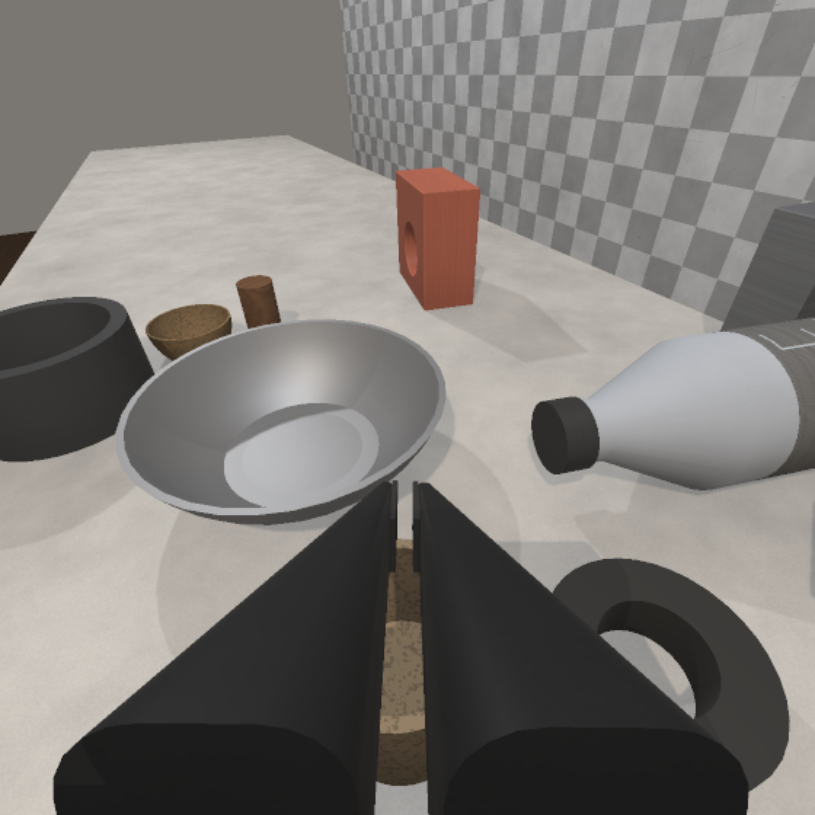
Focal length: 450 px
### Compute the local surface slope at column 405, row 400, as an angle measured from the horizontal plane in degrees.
50°

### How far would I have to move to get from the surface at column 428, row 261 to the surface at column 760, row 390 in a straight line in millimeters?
224 mm

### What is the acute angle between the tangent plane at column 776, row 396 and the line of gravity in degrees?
45°

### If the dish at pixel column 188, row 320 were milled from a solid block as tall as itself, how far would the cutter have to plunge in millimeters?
20 mm

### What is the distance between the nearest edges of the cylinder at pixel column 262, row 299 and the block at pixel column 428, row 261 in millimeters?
108 mm

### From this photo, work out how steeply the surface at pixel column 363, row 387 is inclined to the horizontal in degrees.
43°

